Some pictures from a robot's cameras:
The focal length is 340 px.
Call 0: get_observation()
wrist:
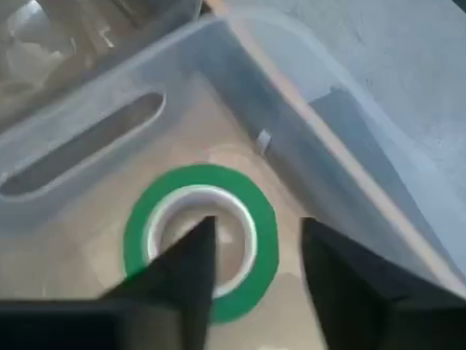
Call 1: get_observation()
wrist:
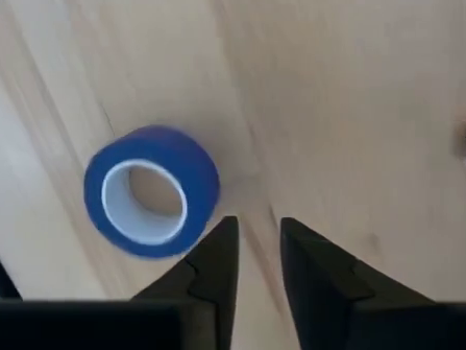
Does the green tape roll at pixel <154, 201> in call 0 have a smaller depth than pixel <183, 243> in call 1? Yes.
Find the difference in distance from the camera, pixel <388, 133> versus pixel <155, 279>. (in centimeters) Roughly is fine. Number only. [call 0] 12
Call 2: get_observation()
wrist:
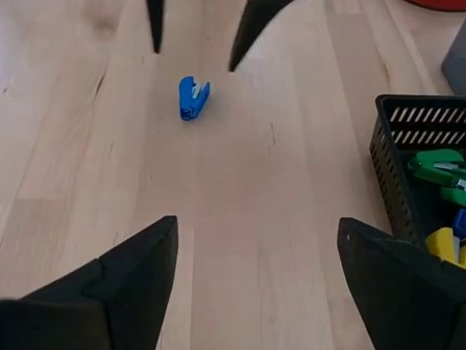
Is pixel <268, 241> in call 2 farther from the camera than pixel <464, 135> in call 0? Yes.
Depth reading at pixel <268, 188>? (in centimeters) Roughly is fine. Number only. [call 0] 17
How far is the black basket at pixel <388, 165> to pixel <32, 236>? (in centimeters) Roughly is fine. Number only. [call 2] 27
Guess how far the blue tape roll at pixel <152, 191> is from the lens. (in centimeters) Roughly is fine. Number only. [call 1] 18
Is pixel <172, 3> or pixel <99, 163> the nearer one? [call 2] pixel <99, 163>
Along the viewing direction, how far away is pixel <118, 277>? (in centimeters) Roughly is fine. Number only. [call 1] 21
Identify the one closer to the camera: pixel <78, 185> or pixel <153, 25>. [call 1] pixel <153, 25>
